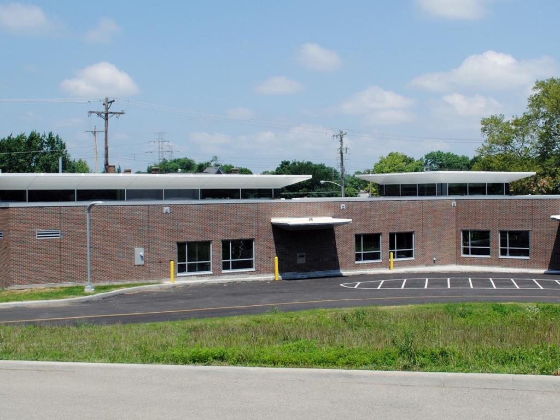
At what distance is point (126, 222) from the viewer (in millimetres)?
35297

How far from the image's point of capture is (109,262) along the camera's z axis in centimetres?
3494

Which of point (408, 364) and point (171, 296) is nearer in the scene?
point (408, 364)

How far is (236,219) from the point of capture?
3748 centimetres

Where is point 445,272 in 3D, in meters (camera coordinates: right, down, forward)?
(9.41, 3.57, 39.89)

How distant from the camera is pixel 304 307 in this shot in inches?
1071

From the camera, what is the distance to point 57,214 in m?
34.3

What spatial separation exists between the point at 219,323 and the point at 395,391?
1179 centimetres

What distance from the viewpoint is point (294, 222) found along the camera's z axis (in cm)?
3723

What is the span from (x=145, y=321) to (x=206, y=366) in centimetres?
1209

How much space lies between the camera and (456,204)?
140ft

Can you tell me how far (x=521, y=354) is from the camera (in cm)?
1250

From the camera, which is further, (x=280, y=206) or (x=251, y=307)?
(x=280, y=206)

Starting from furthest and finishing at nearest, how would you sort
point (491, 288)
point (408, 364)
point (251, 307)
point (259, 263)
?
point (259, 263) → point (491, 288) → point (251, 307) → point (408, 364)

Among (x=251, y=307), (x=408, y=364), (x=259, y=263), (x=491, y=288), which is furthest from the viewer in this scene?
(x=259, y=263)

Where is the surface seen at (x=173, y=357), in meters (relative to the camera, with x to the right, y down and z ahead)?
(-2.04, 2.84, 13.88)

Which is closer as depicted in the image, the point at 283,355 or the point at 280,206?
the point at 283,355

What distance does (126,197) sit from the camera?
3660 cm

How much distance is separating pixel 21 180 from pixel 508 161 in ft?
152

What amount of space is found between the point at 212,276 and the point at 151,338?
19.5 m

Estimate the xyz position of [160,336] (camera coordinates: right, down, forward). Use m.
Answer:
(-2.98, 3.17, 18.13)

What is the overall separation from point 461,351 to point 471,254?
98.8 feet

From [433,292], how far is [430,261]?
11.4m
